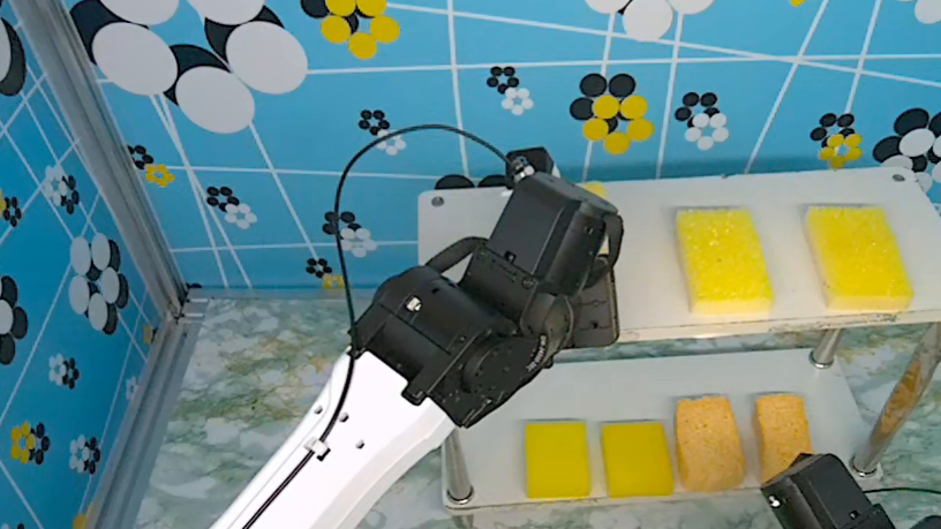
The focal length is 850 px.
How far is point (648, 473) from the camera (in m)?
0.956
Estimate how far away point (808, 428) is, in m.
0.970
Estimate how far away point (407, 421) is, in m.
0.452
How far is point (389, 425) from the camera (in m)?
0.452
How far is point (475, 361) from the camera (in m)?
0.463
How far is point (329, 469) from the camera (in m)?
0.450
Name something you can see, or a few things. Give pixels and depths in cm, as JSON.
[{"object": "yellow sponge", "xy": [555, 453], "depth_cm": 97.2}]
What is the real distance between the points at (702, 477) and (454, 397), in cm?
52.5
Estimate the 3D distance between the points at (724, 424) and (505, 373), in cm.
54.1
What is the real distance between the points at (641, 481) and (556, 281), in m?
0.484
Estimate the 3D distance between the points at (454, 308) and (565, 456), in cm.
52.2
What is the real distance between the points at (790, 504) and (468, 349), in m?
0.325
